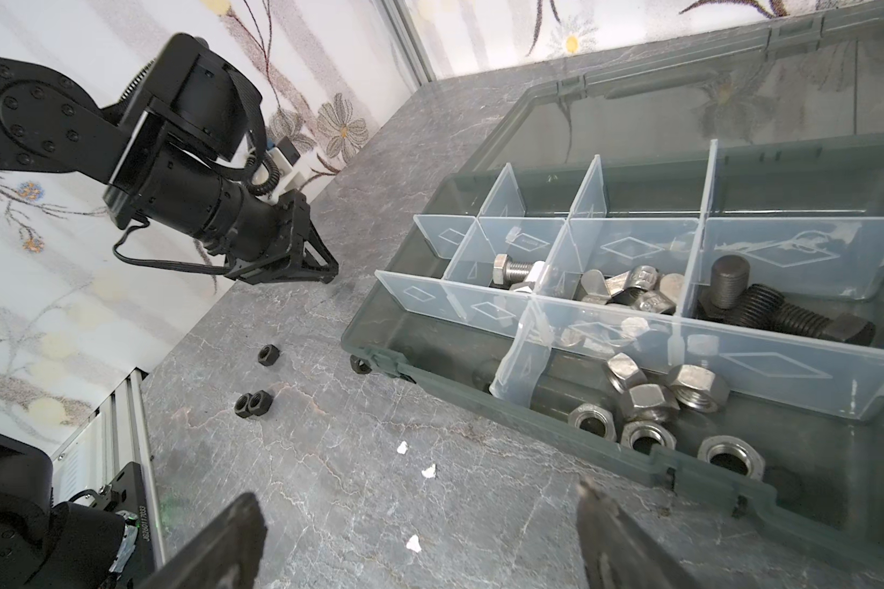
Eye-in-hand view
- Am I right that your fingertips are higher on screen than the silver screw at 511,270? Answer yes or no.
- no
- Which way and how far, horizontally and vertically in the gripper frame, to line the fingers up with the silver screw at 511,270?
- right 7.9 centimeters, then down 2.2 centimeters
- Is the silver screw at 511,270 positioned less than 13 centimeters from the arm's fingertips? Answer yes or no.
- no
